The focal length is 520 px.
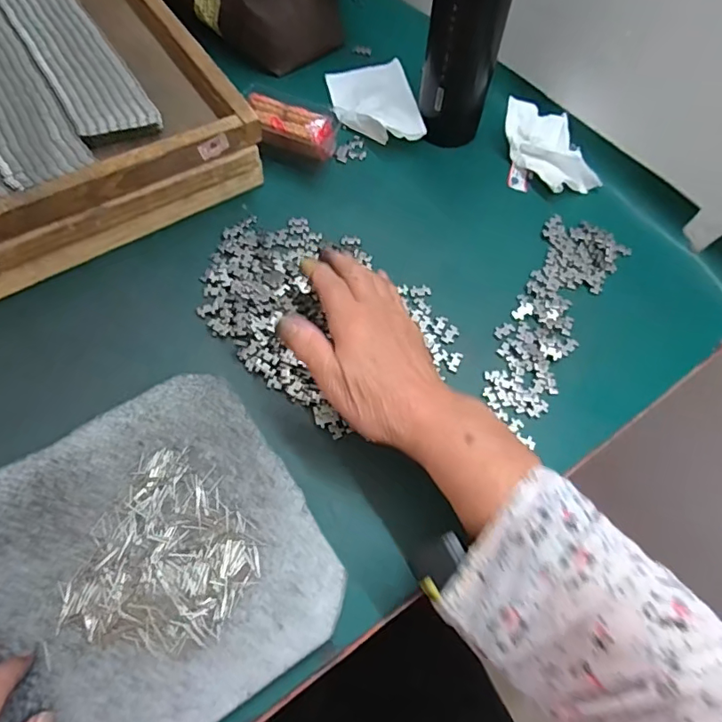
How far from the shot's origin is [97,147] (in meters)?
0.418

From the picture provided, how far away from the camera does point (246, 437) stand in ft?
1.228

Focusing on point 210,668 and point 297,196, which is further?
point 297,196

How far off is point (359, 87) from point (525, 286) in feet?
0.942

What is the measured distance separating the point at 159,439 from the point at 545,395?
291 mm

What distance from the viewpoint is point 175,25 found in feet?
1.558

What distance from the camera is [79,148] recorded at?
407 mm

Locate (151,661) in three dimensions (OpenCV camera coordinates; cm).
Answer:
(-12.2, 17.6, 30.5)

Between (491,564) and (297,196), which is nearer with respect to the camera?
(491,564)

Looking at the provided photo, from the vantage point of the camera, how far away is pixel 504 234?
48.8 centimetres

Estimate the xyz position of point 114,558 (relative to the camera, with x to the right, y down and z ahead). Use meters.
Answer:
(-0.155, 0.125, 0.329)

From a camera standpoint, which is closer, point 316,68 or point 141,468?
point 141,468

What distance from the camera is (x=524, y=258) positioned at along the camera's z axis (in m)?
0.474

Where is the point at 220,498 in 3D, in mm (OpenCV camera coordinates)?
(-94, 93, 353)

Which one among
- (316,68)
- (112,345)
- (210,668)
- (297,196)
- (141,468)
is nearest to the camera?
(210,668)

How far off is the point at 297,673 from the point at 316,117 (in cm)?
43.9

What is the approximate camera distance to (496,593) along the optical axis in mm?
275

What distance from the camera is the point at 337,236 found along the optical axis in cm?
47.6

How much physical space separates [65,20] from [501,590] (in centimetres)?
58.5

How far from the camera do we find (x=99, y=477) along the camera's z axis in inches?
14.03

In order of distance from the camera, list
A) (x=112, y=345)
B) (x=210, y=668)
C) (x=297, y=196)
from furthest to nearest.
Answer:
(x=297, y=196), (x=112, y=345), (x=210, y=668)

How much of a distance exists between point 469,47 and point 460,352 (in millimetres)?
269

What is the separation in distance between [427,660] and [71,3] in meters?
0.705
